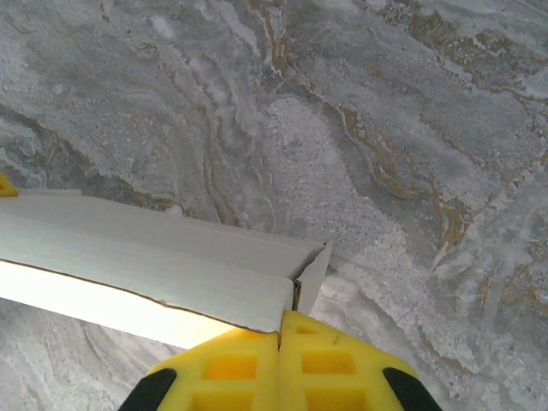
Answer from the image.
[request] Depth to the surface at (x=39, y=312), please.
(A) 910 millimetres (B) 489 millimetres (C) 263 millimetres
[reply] (C)
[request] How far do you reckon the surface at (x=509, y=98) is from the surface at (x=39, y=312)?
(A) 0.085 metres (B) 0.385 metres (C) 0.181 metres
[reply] (B)
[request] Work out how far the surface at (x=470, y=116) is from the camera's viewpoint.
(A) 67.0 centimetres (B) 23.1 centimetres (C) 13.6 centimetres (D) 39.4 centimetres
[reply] (B)
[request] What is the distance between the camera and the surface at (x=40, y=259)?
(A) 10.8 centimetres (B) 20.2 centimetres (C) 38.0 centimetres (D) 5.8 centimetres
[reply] (A)
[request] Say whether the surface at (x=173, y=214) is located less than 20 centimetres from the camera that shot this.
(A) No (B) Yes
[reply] (A)
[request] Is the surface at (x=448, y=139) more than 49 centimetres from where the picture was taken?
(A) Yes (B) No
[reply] (B)
